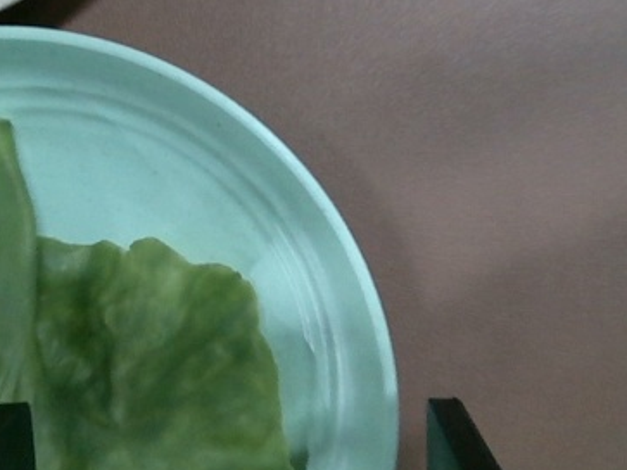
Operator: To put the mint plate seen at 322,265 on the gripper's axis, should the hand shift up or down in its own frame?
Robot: up
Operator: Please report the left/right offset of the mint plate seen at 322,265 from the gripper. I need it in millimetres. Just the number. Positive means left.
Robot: -24
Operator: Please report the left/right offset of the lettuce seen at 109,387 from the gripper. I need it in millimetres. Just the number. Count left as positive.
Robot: +36
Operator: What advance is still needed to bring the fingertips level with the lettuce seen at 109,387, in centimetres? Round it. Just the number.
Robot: 3
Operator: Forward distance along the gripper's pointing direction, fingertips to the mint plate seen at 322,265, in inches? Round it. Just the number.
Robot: 1
